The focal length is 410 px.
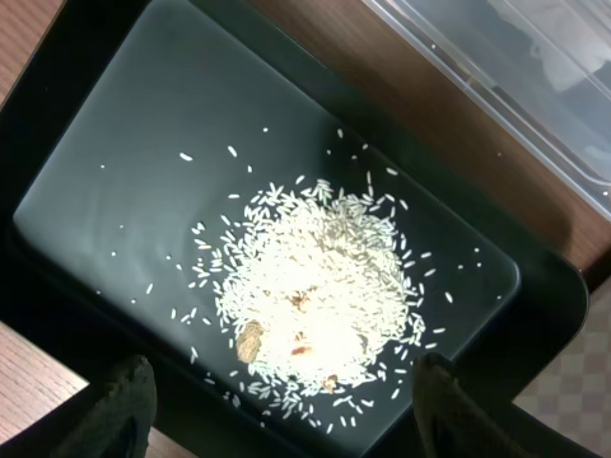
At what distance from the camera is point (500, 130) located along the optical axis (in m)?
0.221

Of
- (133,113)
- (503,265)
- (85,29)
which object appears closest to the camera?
(85,29)

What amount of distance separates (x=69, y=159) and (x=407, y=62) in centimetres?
18.5

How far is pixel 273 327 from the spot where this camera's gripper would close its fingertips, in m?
0.138

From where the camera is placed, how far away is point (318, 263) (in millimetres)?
224

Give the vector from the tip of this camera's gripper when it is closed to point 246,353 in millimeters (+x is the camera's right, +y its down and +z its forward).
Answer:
(-27, 37, 140)

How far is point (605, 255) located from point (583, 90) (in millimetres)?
92

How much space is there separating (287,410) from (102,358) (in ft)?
0.357

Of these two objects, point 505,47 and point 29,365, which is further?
point 29,365

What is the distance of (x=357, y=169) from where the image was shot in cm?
21.9

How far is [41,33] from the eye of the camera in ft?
0.676

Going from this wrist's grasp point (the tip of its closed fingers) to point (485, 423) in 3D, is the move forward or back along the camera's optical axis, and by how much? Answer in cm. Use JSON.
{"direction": "back", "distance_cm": 3.0}

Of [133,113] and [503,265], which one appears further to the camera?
[503,265]

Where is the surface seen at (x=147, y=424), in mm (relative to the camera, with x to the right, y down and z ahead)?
(-37, 46, 94)

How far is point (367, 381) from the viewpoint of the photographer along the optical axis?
24.1cm

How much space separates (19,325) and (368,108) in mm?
197

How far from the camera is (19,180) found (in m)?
0.208

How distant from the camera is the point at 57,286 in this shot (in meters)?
0.225

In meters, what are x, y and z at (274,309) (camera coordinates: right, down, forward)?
(-0.018, 0.045, 0.228)

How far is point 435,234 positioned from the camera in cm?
22.7

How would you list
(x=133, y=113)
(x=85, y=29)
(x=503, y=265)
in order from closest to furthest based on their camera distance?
(x=85, y=29)
(x=133, y=113)
(x=503, y=265)

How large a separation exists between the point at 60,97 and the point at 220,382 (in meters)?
0.177

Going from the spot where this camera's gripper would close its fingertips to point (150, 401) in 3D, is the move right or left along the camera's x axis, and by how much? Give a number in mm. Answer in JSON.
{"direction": "left", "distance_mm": 30}

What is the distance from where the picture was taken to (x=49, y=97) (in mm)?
192

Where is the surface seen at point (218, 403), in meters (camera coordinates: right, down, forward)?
(-0.051, 0.103, 0.239)

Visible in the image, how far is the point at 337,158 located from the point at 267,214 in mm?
47
